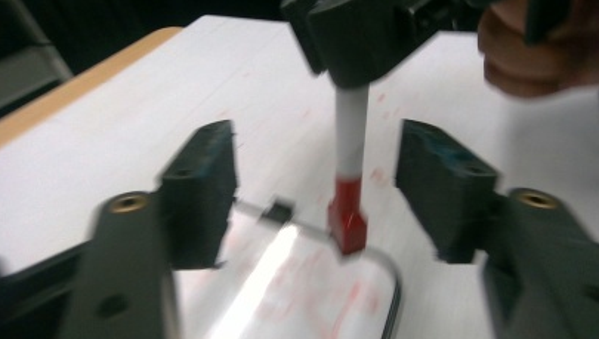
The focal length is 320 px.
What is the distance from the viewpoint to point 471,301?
0.17 meters

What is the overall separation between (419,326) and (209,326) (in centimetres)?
10.7

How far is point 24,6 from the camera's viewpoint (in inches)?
49.91

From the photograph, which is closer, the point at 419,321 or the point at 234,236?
the point at 419,321

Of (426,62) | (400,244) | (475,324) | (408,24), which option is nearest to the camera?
(408,24)

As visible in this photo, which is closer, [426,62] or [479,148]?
[479,148]

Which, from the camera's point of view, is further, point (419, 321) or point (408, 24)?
point (419, 321)

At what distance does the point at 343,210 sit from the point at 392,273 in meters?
0.07

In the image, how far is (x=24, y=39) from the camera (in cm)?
131.4

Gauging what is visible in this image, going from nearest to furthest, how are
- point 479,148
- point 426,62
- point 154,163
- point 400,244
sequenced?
point 400,244
point 479,148
point 154,163
point 426,62

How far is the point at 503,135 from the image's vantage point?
25.2 cm

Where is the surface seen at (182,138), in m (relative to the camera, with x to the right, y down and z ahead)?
(-0.106, -0.028, 0.291)

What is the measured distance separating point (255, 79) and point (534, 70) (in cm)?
26.1

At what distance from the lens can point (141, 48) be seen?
47.9 cm

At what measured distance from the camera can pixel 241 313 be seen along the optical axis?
171 millimetres

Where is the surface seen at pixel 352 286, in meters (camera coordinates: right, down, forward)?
(0.029, 0.063, 0.174)

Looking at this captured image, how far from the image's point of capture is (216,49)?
421 millimetres

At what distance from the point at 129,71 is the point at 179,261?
394mm

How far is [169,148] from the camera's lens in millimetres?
282

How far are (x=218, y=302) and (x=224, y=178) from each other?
109 millimetres

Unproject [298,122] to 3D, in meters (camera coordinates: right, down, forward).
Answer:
(-0.001, -0.043, 0.291)

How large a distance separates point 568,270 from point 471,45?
37.6 cm

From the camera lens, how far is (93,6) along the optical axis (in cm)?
128.2
